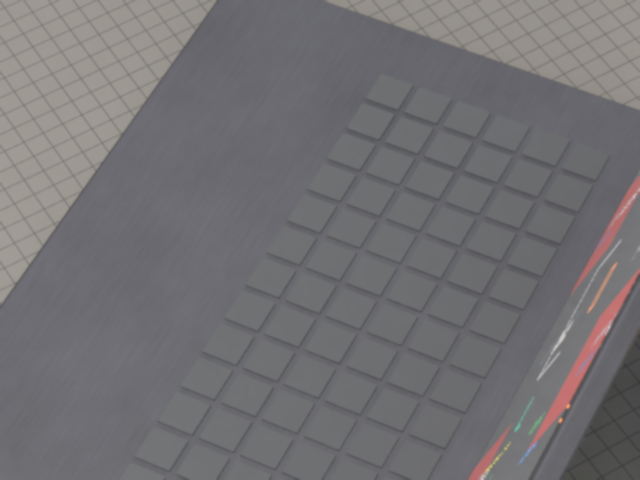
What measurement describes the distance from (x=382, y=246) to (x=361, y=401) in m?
0.08

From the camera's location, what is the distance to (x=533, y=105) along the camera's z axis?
3.745 feet

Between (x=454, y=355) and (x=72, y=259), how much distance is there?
0.17 m

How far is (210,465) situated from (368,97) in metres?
0.20

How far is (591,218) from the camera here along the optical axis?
3.614 ft

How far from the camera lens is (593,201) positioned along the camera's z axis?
110.7 centimetres

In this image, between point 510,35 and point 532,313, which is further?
point 510,35

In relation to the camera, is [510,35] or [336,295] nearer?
[336,295]

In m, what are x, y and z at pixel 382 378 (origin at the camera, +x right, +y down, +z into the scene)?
(0.026, 0.057, 1.056)

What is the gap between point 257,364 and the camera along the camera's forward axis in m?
1.06

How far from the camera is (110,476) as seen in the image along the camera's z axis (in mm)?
1033

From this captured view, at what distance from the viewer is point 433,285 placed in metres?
1.08

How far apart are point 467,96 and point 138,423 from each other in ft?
0.72

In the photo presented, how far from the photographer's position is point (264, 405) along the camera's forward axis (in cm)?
105.0

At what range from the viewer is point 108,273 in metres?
1.09

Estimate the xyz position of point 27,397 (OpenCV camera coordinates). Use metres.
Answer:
(-0.120, 0.065, 1.058)

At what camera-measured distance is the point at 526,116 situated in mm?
1138

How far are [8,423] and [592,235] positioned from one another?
10.18 inches

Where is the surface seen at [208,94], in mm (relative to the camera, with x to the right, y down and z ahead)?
(-50, -65, 1154)

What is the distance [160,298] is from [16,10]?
0.636 feet

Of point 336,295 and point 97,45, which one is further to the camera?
point 97,45
